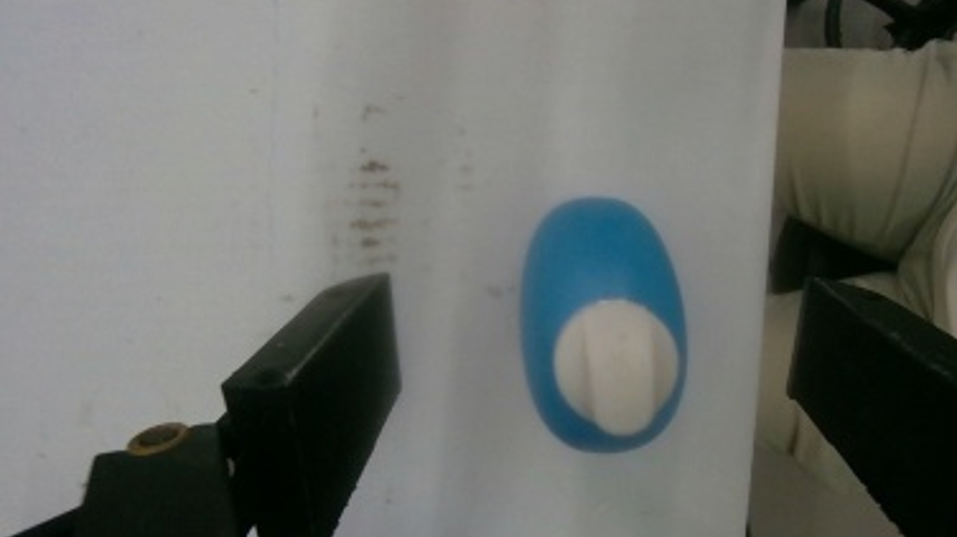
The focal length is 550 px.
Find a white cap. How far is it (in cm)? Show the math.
Pixel: (617, 349)
Edge pixels: (566, 329), (666, 399)
Span in the image = √((666 − 566)² + (399 − 329)²) = 122 px
True span ≈ 3.1 cm
Distance = focal length × true span ÷ span in the image = 550 × 3.1 ÷ 122 = 14.0 cm
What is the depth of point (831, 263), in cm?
53.4
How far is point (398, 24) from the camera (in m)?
0.323
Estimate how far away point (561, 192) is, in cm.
32.6
